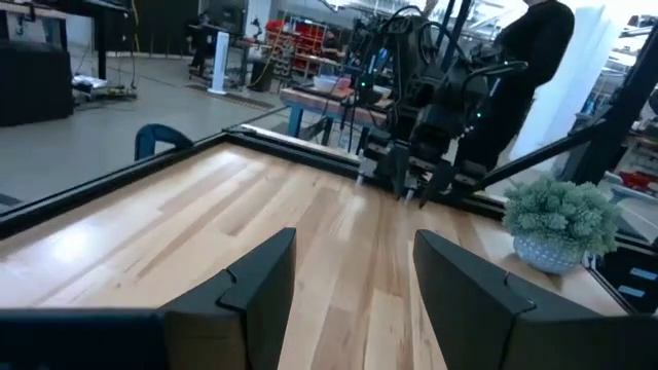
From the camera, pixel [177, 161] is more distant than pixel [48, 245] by 0.241 m.
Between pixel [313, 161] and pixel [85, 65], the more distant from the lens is pixel [85, 65].
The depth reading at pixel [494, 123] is 0.506 m.
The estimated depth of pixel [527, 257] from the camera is 0.502 m.
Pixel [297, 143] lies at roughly 0.780 m from the camera.
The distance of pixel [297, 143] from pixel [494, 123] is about 0.427 m.
